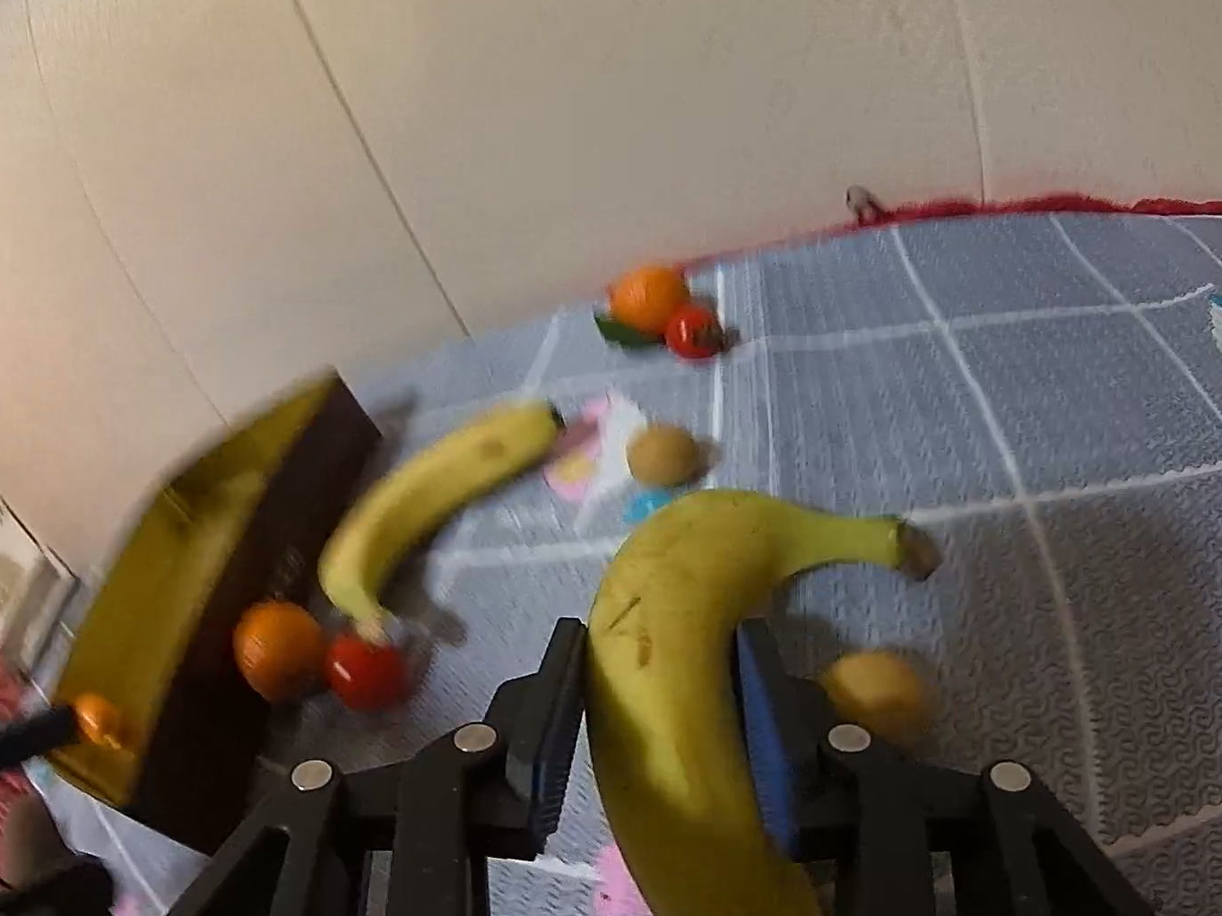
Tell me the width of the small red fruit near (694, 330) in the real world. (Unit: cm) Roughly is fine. 3
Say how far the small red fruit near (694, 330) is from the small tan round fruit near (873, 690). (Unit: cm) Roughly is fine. 18
